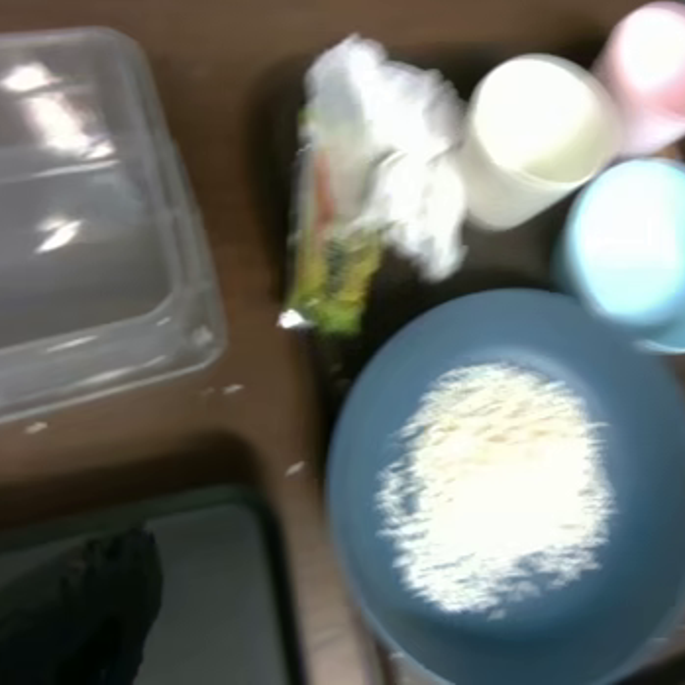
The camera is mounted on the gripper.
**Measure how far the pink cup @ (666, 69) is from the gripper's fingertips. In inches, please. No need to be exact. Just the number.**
15

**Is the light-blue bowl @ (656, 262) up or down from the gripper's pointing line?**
down

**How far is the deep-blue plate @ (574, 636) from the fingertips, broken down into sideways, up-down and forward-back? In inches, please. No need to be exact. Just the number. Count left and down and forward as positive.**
[-3, 9, 6]

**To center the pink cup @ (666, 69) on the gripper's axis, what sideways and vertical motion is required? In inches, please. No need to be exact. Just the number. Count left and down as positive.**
[-6, -2]

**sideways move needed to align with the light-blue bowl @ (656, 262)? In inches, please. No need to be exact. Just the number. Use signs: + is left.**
-6

